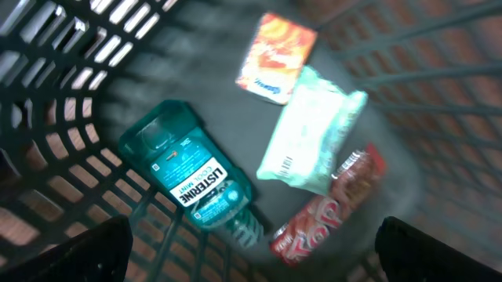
What is the projected distance from the fingertips to the orange packet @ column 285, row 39 along the approach direction? Around 197 mm forward.
What is the projected distance from the fingertips to the teal mouthwash bottle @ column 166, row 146 along the approach direction? Around 146 mm forward.
Gripper-to-orange packet alignment offset, please. You'd go 32 mm to the right and 52 mm up.
How far must I translate sideways so my jaws align with the teal mouthwash bottle? It's 82 mm to the left.
